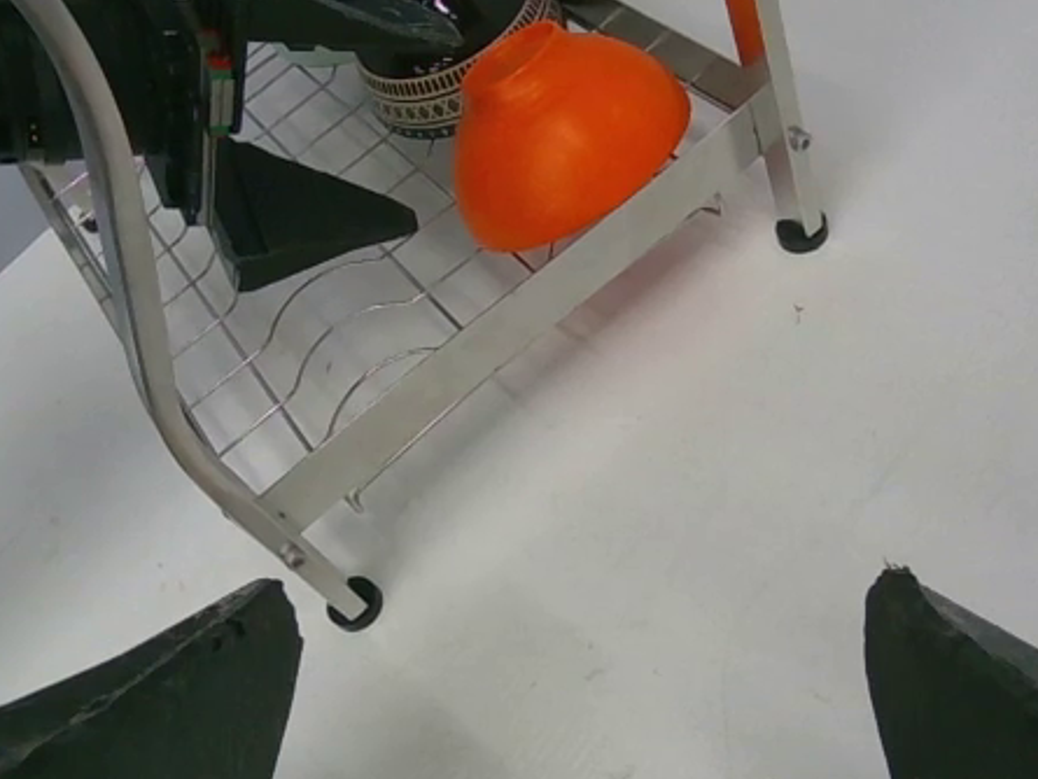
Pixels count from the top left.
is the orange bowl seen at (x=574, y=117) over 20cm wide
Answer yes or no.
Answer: No
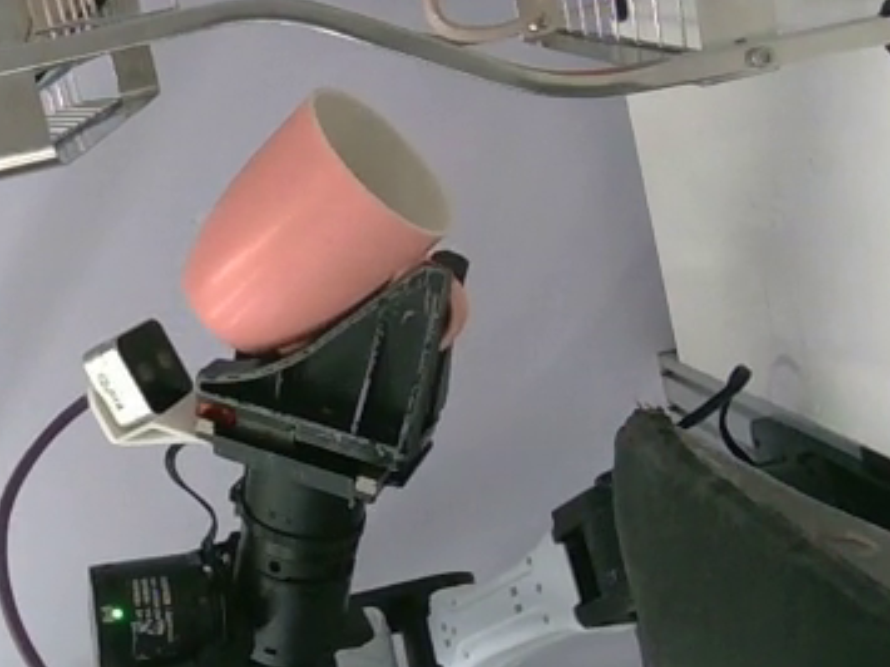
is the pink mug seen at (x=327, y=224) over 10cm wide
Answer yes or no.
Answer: No
